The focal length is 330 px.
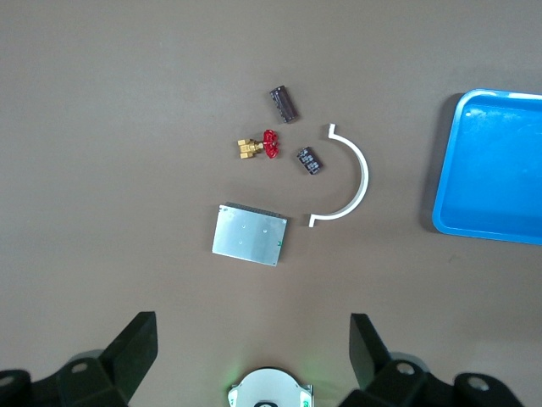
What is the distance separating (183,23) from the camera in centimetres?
58.9

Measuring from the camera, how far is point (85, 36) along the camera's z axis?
1.974ft

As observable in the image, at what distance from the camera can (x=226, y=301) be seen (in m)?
0.708

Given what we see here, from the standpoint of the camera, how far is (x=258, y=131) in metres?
0.626

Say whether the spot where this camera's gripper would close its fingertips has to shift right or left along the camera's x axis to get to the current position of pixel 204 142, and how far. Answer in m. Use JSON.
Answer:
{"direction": "left", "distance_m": 0.124}

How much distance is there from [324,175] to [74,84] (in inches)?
20.12

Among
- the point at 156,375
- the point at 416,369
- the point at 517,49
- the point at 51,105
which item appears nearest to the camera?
the point at 416,369

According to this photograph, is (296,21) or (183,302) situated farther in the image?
(183,302)

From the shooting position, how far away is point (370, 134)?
61.6 cm

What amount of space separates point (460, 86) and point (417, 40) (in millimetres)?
113

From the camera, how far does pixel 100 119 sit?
63.5cm

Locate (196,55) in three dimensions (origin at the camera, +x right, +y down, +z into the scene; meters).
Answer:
(-0.143, -0.278, 0.600)

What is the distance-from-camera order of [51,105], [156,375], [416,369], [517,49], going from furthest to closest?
[156,375]
[51,105]
[517,49]
[416,369]

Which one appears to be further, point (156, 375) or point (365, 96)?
point (156, 375)

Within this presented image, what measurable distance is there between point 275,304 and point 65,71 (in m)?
0.620

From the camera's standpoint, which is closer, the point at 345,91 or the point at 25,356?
the point at 345,91

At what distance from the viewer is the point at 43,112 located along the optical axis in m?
0.636

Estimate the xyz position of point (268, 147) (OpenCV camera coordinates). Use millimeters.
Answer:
(-10, -106, 590)

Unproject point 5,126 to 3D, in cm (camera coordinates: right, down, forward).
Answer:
(-53.2, -15.9, 64.6)

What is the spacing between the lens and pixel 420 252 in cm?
66.2

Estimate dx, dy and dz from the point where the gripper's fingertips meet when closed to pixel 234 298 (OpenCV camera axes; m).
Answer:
(-0.075, 0.133, 0.541)

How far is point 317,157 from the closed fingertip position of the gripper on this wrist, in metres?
0.499

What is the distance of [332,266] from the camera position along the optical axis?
2.225 feet

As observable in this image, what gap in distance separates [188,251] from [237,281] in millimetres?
122

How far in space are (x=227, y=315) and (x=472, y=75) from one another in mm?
670

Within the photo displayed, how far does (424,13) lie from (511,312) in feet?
2.018

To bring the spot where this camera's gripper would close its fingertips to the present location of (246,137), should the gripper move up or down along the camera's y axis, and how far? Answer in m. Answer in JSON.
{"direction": "up", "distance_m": 0.195}
